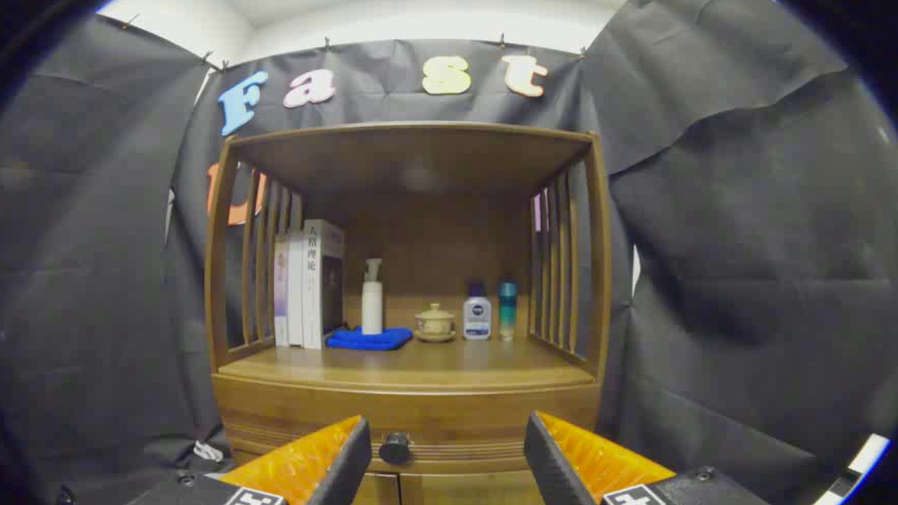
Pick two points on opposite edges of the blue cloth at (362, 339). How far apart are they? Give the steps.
Real size ≈ 16.4 cm
Edges: (327, 339), (410, 339)
Size in pixels = 410 − 327 = 83 px
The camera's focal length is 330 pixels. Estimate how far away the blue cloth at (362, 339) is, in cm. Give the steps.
Depth = focal length × real size / size in pixels = 330 × 16.4 / 83 = 65.2 cm
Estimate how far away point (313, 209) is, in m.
0.729
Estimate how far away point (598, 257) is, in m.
0.408
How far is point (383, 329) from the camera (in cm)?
73.2
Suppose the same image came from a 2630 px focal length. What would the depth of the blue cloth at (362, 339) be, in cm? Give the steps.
Depth = focal length × real size / size in pixels = 2630 × 16.4 / 83 = 519.7 cm
